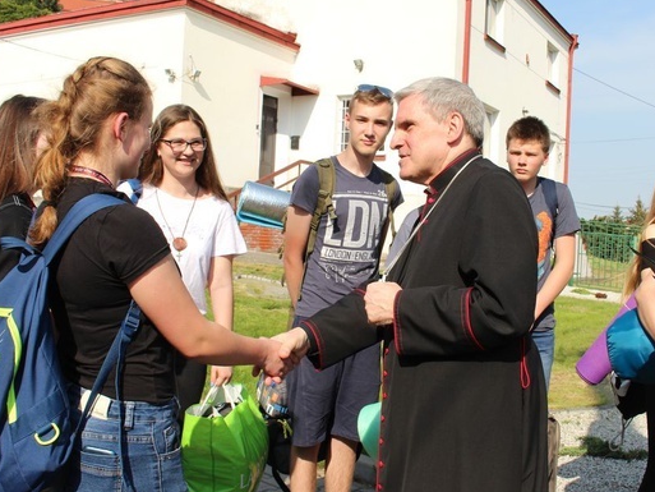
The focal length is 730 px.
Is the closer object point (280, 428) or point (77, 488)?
point (77, 488)

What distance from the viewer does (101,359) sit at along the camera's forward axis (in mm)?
2103

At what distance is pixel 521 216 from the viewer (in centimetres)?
223

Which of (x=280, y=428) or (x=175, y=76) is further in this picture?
(x=175, y=76)

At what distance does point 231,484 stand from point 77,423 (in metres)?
1.19

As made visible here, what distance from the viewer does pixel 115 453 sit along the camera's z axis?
2080 millimetres

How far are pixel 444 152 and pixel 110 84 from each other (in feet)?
3.59

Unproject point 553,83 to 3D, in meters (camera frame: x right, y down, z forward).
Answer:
(7.95, -5.70, 25.60)

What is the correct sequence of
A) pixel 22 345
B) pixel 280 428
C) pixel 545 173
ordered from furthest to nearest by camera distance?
pixel 545 173 > pixel 280 428 > pixel 22 345

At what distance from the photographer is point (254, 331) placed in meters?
8.53

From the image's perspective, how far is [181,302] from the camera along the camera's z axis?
2.06m

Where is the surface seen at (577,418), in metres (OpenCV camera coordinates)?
(2.24, 1.54, 6.44)

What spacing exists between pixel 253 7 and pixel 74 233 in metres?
20.9

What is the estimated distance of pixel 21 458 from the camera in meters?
1.90

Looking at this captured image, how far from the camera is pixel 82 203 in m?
2.04

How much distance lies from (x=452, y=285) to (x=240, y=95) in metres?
18.0

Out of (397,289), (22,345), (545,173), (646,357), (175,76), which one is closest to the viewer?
(22,345)

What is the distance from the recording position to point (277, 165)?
21.2 m

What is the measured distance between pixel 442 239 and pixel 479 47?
60.5 ft

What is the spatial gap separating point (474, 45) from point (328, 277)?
16774mm

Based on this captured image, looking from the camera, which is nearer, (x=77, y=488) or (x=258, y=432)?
(x=77, y=488)

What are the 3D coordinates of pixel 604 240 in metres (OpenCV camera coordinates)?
(7.91, -0.15, 20.61)

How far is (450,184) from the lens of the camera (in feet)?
8.02
